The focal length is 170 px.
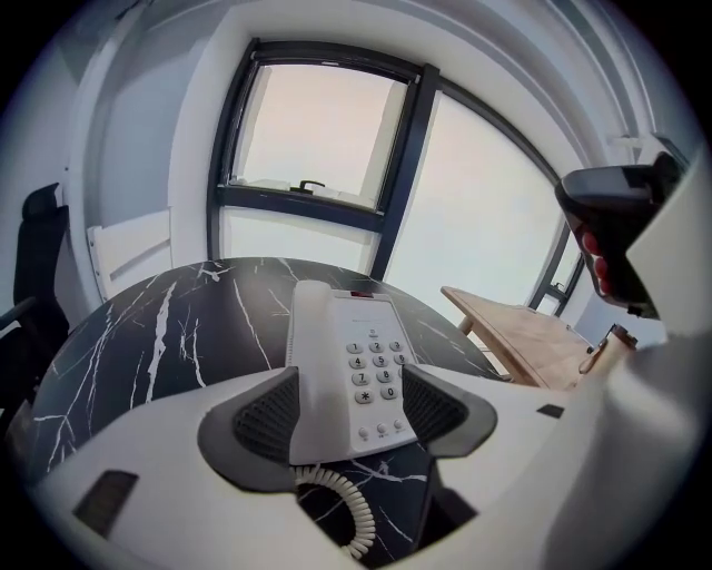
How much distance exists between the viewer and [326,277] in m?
0.477

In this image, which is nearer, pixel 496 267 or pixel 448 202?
pixel 448 202

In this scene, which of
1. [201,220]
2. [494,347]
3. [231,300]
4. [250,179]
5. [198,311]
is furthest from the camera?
[250,179]

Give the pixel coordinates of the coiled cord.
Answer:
[359, 510]

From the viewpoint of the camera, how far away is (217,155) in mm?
557

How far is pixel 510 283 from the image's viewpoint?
1.053m

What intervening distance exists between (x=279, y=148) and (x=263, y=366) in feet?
3.124

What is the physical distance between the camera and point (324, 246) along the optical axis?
88.5 centimetres

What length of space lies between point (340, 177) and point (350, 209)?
18.4cm

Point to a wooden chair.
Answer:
(533,341)

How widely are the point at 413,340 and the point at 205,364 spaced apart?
1.096 ft

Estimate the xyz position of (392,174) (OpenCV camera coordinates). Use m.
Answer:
(0.185, -0.514, 0.698)

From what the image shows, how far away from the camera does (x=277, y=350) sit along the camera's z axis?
216 millimetres

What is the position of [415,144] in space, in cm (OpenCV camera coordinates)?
(28.7, -63.9, 61.3)

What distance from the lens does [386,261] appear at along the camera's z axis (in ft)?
2.761

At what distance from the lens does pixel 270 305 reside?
0.992ft

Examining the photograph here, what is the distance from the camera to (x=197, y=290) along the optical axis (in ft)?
0.904

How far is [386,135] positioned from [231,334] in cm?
100.5

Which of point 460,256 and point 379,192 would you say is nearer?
point 379,192
